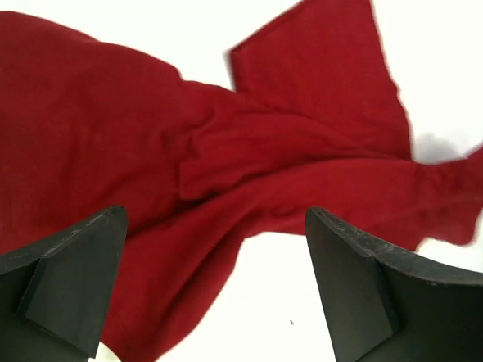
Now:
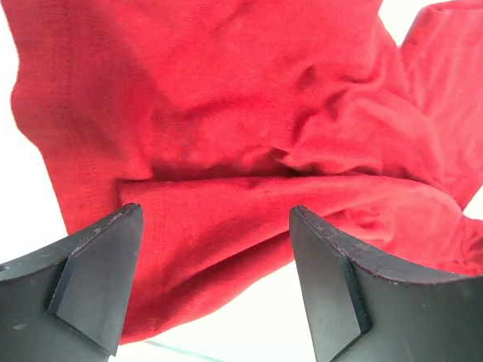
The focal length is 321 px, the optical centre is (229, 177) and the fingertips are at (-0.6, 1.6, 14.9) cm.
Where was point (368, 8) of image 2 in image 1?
[167, 86]
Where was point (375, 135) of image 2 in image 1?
[250, 147]
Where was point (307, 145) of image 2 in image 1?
[190, 181]
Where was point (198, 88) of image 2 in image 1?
[99, 181]
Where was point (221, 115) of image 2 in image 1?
[123, 190]
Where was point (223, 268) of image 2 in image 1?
[184, 293]
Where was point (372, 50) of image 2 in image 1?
[190, 104]
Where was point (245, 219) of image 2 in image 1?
[181, 250]
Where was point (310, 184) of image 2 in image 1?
[213, 205]
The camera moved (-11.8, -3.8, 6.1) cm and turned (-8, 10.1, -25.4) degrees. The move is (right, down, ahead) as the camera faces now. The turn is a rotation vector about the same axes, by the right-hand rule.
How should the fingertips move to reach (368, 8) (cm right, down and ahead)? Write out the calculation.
Same point in image 1: (167, 86)
Lens distortion: small
Without the rotation = (167, 86) rotated by (8, -10.1, 25.4) degrees = (163, -1)
Parallax in x = 163 − 368 = -205 px
Pixels from centre = 163 − 229 = -66 px
Depth = (focal length × move right − pixels from centre × move ahead) ÷ parallax = (321 × (-11.8) − (-66) × 6.1) ÷ (-205) = (-3787.8 − (-402.6)) ÷ (-205) = -3385.2 ÷ (-205) = 16.5 cm
Right of the camera ≈ 7.3 cm
Down from the camera ≈ -8.8 cm
Offset = (right, down, depth) − fingertips = (7.3, -8.8, 16.5) − (-0.6, 1.6, 14.9) = (7.9, -10.4, 1.6) cm
Would closing now pinch that exact spot? no
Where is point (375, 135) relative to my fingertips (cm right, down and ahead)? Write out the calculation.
Same point in image 1: (250, 147)
Lens distortion: small
Without the rotation = (250, 147) rotated by (8, -10.1, 25.4) degrees = (216, 102)
Parallax in x = 216 − 375 = -159 px
Pixels from centre = 216 − 229 = -13 px
Depth = (focal length × move right − pixels from centre × move ahead) ÷ parallax = (321 × (-11.8) − (-13) × 6.1) ÷ (-159) = (-3787.8 − (-79.3)) ÷ (-159) = -3708.5 ÷ (-159) = 23.3 cm
Right of the camera = (x − centre x) × depth ÷ focal length = (375 − 229) × 23.3 ÷ 321 = 10.6 cm
Down from the camera = (y − centre y) × depth ÷ focal length = (135 − 177) × 23.3 ÷ 321 = -3.0 cm
Offset = (right, down, depth) − fingertips = (10.6, -3.0, 23.3) − (-0.6, 1.6, 14.9) = (11.2, -4.6, 8.4) cm
Would closing now pinch that exact spot? no
